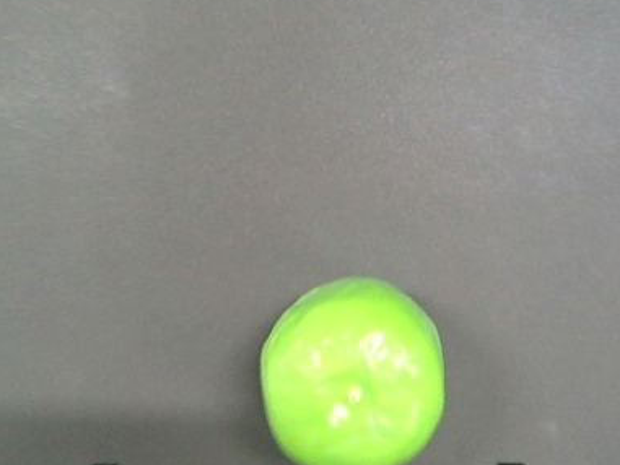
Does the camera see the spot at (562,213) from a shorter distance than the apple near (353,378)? no
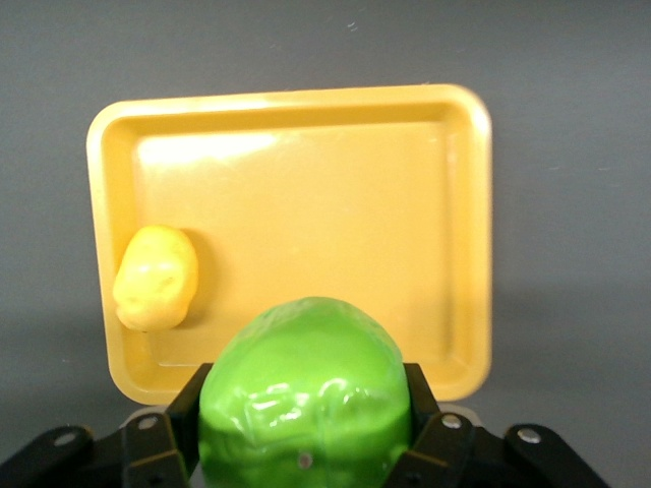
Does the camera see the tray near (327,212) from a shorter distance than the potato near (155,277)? no
